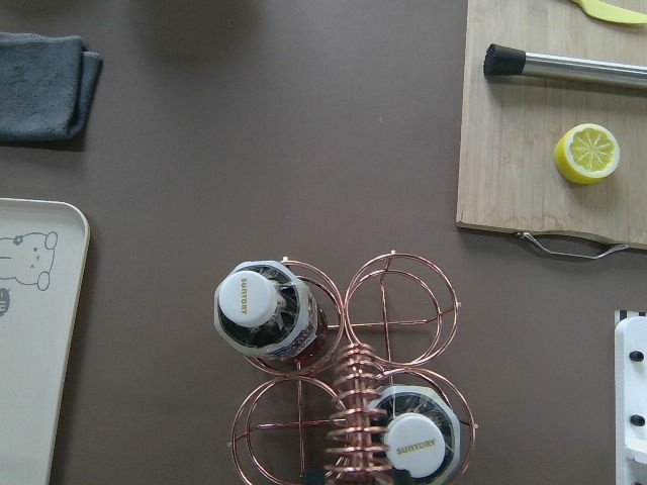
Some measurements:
In this photo, does pixel (x=184, y=267) lie less than 10 in from the point the shot was taken from?
[a] Yes [b] No

[b] No

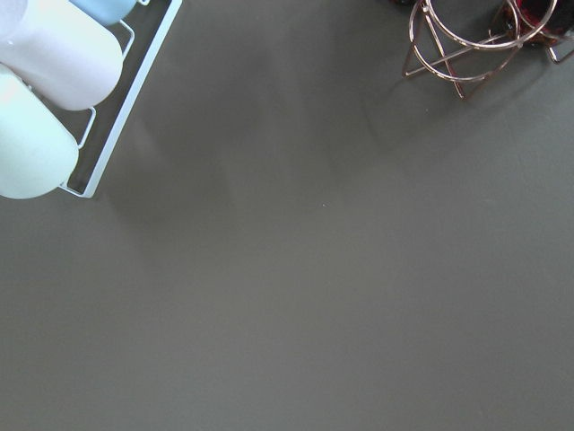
In this photo, does pixel (x=229, y=26) lie less than 8 in from the point the shot was taken from?
[a] No [b] Yes

[a] No

